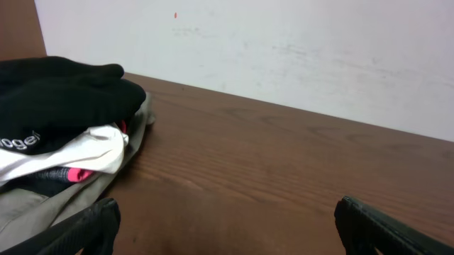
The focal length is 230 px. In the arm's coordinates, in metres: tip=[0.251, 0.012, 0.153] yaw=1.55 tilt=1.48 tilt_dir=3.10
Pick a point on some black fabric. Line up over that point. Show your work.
Black fabric: at (65, 95)
Where the gripper would land: below the picture
Gap right in the picture ≈ -0.151 m
Gap up in the picture ≈ 0.139 m
Picture right, in the arm's axes = (cos(yaw), sin(yaw)) = (cos(1.55), sin(1.55)) = (0.021, 1.000)
Picture up, in the arm's axes = (-sin(yaw), cos(yaw)) = (-1.000, 0.021)
Move = gap right · picture right + gap up · picture up = -0.151 · (0.021, 1.000) + 0.139 · (-1.000, 0.021) = (-0.142, -0.148) m
New position = tip + move = (0.251, 0.012) + (-0.142, -0.148) = (0.109, -0.136) m
Distance to move = √((-0.142)² + (-0.148)²) = 0.205 m
Lined up to begin with (within 0.02 m)? 0.205 ≥ 0.02, so no
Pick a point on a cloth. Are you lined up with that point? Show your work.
Cloth: at (32, 212)
Where the gripper would land: below the picture
Gap right in the picture ≈ -0.151 m
Gap up in the picture ≈ 0.069 m
Picture right, in the arm's axes = (cos(yaw), sin(yaw)) = (cos(1.55), sin(1.55)) = (0.021, 1.000)
Picture up, in the arm's axes = (-sin(yaw), cos(yaw)) = (-1.000, 0.021)
Move = gap right · picture right + gap up · picture up = -0.151 · (0.021, 1.000) + 0.069 · (-1.000, 0.021) = (-0.072, -0.150) m
New position = tip + move = (0.251, 0.012) + (-0.072, -0.150) = (0.179, -0.138) m
Distance to move = √((-0.072)² + (-0.150)²) = 0.166 m
Lined up (within 0.02 m)? 0.166 ≥ 0.02, so no
